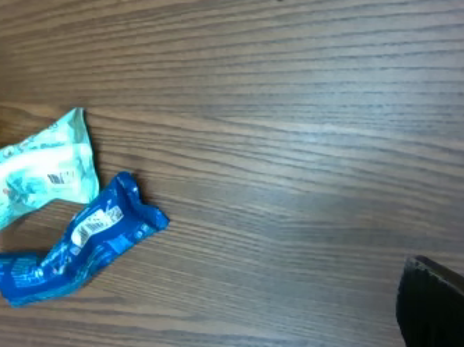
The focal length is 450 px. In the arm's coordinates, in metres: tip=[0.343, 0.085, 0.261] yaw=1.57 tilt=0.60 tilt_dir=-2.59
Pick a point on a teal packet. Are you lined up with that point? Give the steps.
Teal packet: at (36, 170)
Where the gripper would land, going straight down: (298, 184)
Gap right in the picture ≈ -0.219 m
Gap up in the picture ≈ 0.007 m
Picture right, in the arm's axes = (cos(yaw), sin(yaw)) = (cos(1.57), sin(1.57)) = (0.001, 1.000)
Picture up, in the arm's axes = (-sin(yaw), cos(yaw)) = (-1.000, 0.001)
Move = gap right × picture right + gap up × picture up = -0.219 × (0.001, 1.000) + 0.007 × (-1.000, 0.001) = (-0.007, -0.219) m
Target = tip + move = (0.343, 0.085) + (-0.007, -0.219) = (0.336, -0.134) m
Distance to move = √((-0.007)² + (-0.219)²) = 0.219 m
Lined up (within 0.02 m)? 0.219 ≥ 0.02, so no
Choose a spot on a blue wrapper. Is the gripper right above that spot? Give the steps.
Blue wrapper: at (117, 220)
Where the gripper would land, going straight down: (298, 184)
Gap right in the picture ≈ -0.142 m
Gap up in the picture ≈ -0.032 m
Picture right, in the arm's axes = (cos(yaw), sin(yaw)) = (cos(1.57), sin(1.57)) = (0.001, 1.000)
Picture up, in the arm's axes = (-sin(yaw), cos(yaw)) = (-1.000, 0.001)
Move = gap right × picture right + gap up × picture up = -0.142 × (0.001, 1.000) + (-0.032) × (-1.000, 0.001) = (0.032, -0.142) m
Target = tip + move = (0.343, 0.085) + (0.032, -0.142) = (0.375, -0.057) m
Distance to move = √(0.032² + (-0.142)²) = 0.146 m
Lined up (within 0.02 m)? 0.146 ≥ 0.02, so no
